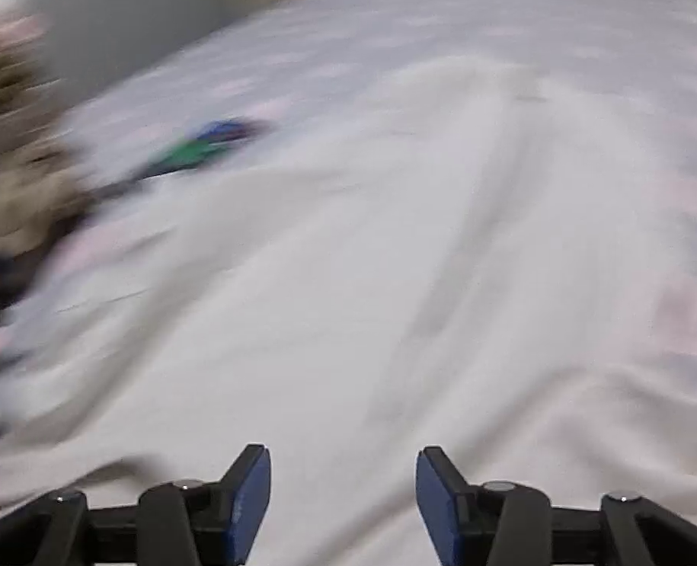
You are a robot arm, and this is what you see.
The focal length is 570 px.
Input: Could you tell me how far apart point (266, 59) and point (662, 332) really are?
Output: 787 mm
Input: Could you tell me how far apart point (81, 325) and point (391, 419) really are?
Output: 249 mm
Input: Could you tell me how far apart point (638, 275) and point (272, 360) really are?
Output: 230 mm
